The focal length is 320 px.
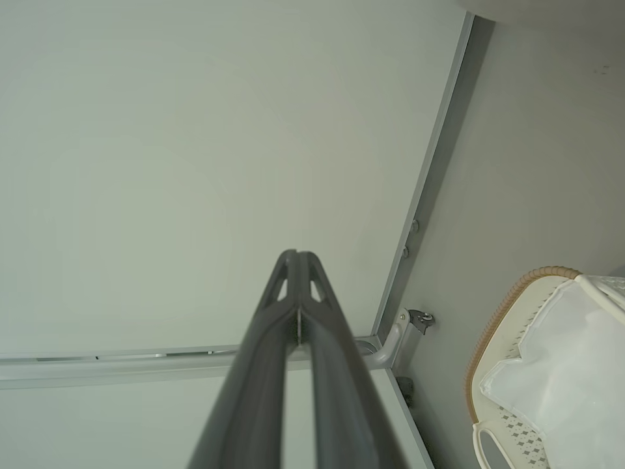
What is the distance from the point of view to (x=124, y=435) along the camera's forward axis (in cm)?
67.6

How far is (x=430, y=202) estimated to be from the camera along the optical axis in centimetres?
85.9

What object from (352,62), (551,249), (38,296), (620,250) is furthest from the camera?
(38,296)

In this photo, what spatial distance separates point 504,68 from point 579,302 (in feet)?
1.478

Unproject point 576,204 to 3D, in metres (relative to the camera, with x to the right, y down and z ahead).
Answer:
(0.391, -0.044, 0.494)

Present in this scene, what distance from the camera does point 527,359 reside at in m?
0.475

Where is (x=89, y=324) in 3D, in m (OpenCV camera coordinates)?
(-0.590, 0.240, 0.796)

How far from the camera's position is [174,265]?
765 mm

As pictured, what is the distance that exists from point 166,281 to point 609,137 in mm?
878

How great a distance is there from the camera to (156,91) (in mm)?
573

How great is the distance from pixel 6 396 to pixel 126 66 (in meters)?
0.818

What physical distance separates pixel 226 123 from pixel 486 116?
0.527 meters

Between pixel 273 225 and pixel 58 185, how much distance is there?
1.503 ft

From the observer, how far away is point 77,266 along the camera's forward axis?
702 millimetres

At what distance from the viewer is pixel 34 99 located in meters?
0.518

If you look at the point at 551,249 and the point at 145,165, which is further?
the point at 145,165

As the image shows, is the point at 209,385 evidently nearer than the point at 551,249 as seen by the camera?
No

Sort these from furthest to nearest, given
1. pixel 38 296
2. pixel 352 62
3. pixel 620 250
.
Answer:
pixel 38 296
pixel 352 62
pixel 620 250

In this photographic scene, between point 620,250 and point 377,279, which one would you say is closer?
point 620,250

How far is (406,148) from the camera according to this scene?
728 millimetres

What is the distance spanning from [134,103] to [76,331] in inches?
24.78

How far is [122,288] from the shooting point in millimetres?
760

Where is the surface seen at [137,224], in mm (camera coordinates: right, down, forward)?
(-392, -23, 688)
